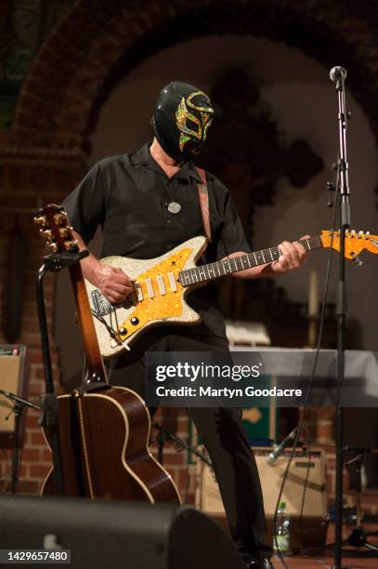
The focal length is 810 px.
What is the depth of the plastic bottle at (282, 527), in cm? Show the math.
Edge pixels: (283, 501), (281, 553)
True span across the view: about 27.6 cm
Span in pixels = sqrt((283 - 281)^2 + (553 - 501)^2) = 52 px
Distance from the camera = focal length * true span / span in pixels = 810 * 27.6 / 52 = 429.9 cm
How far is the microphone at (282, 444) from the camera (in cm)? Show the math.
Edge pixels: (296, 427), (267, 463)
True span across the view: about 25.1 cm
Span in pixels = sqrt((296 - 267)^2 + (463 - 427)^2) = 46 px
Distance from the camera = focal length * true span / span in pixels = 810 * 25.1 / 46 = 442.0 cm
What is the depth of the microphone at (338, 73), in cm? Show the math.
Edge pixels: (329, 74), (346, 74)
True span across the view: about 6.4 cm
Span in pixels = 346 - 329 = 17 px
Distance from the camera = focal length * true span / span in pixels = 810 * 6.4 / 17 = 304.9 cm
